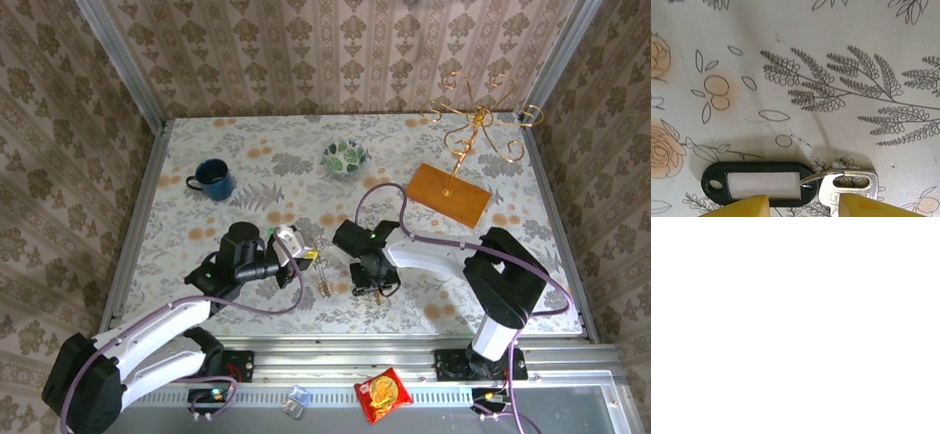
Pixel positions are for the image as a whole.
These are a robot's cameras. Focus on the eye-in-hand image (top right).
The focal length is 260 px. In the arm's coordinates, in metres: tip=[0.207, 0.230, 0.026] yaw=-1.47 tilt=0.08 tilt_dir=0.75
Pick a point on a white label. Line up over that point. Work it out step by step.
White label: at (760, 182)
Going straight down, the gripper lands at: (805, 182)
Offset right in the image ≈ -0.019 m
Offset up in the image ≈ -0.001 m
Image right, in the arm's axes = (cos(yaw), sin(yaw)) = (cos(-1.47), sin(-1.47)) = (0.101, -0.995)
Image up, in the arm's axes = (-sin(yaw), cos(yaw)) = (0.995, 0.101)
Move = offset right * image right + offset up * image up = -0.019 * (0.101, -0.995) + (-0.001) * (0.995, 0.101) = (-0.003, 0.019) m
Goal = tip + move = (0.207, 0.230) + (-0.003, 0.019) = (0.204, 0.249) m
Length of the move = sqrt((-0.003)^2 + 0.019^2) = 0.019 m
Lined up before the move (within 0.02 m)? 0.019 < 0.02, so yes
